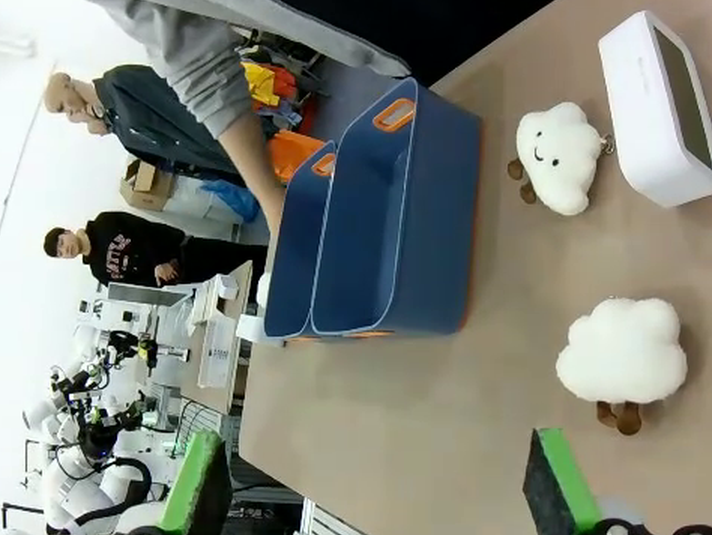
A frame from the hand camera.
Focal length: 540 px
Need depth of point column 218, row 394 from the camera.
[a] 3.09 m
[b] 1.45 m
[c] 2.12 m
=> c
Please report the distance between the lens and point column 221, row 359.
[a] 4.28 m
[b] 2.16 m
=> b
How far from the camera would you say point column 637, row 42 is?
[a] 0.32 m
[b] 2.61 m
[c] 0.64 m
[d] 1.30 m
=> a
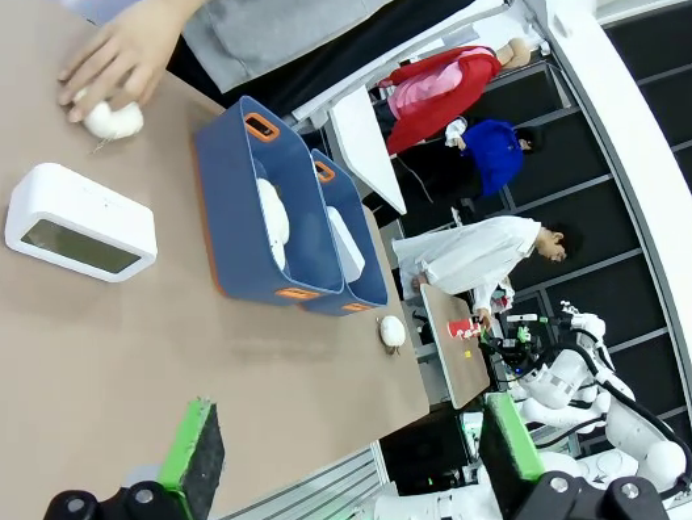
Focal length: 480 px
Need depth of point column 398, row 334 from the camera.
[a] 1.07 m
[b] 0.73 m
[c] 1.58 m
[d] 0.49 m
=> a
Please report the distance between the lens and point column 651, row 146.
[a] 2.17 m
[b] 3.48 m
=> b
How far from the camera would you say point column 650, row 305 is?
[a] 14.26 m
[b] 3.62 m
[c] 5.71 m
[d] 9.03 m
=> b
